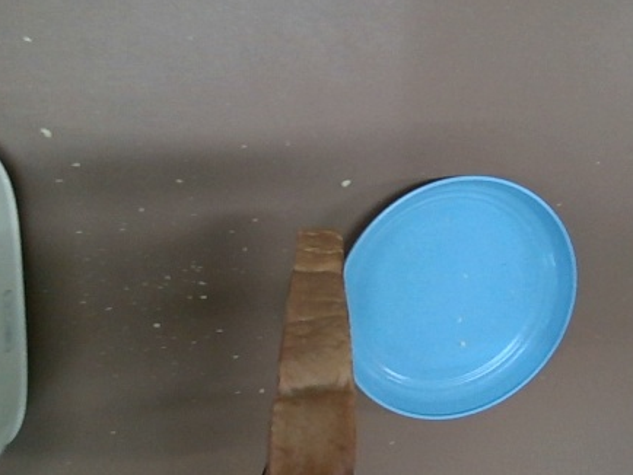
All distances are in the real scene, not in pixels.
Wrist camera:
Prompt: Now find how far the spot at pixel (169, 232) is from the spot at pixel (47, 389).
Response: Somewhere around 14 cm.

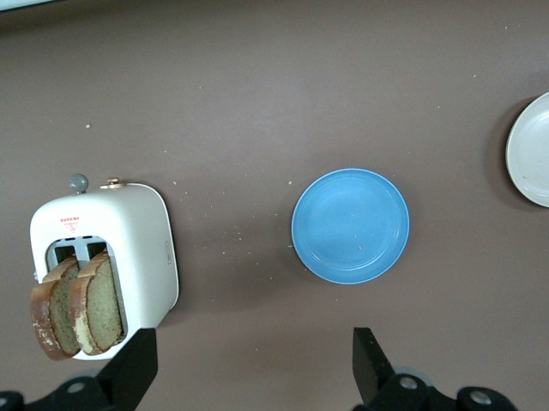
Prompt: Now find how far the spot at pixel (458, 174) is from the spot at pixel (288, 124).
Response: Somewhere around 30 cm.

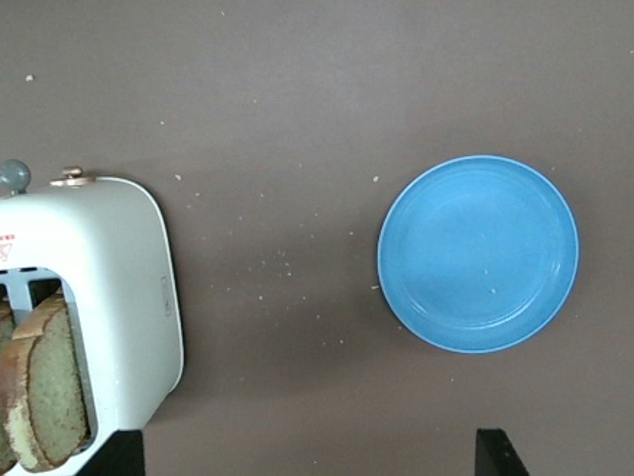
Prompt: Now find how far the spot at pixel (436, 112) is from the spot at pixel (327, 154).
Response: Somewhere around 11 cm.

